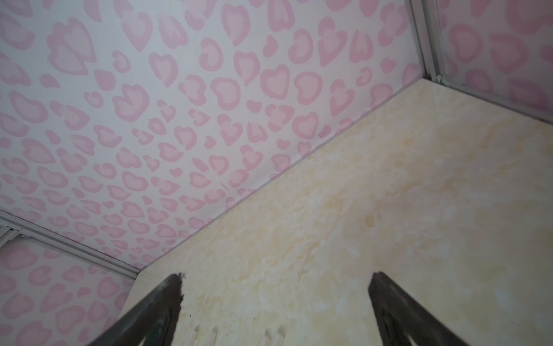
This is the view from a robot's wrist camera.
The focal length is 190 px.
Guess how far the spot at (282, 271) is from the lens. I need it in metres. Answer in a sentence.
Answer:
The image puts the spot at (282, 271) at a depth of 0.359 meters.
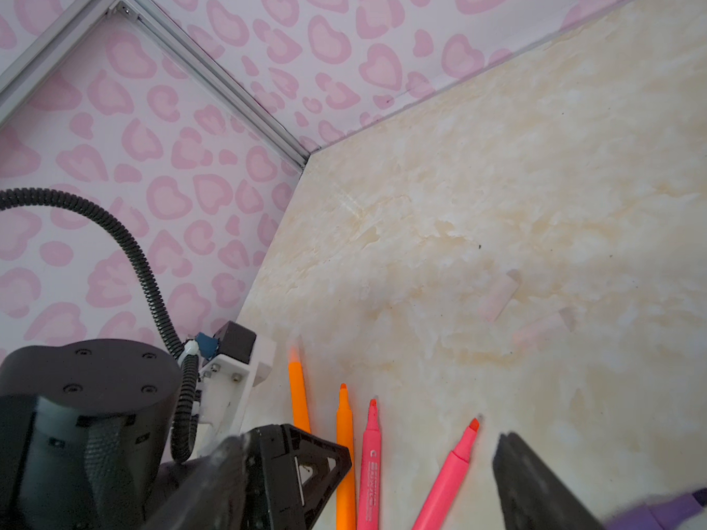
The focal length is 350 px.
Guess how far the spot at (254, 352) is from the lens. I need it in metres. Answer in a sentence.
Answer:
The image puts the spot at (254, 352) at a depth of 0.273 meters.
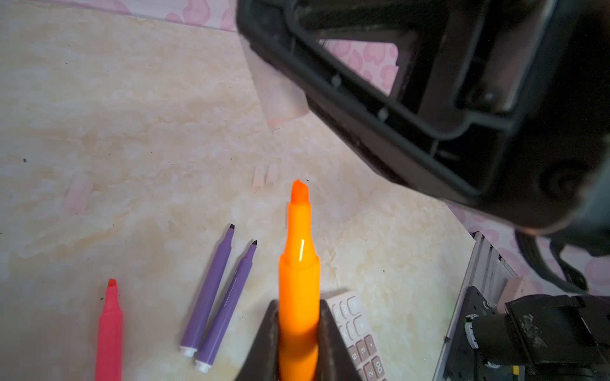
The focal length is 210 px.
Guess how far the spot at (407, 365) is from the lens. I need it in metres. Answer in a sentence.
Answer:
The image puts the spot at (407, 365) at a depth of 0.288 meters.
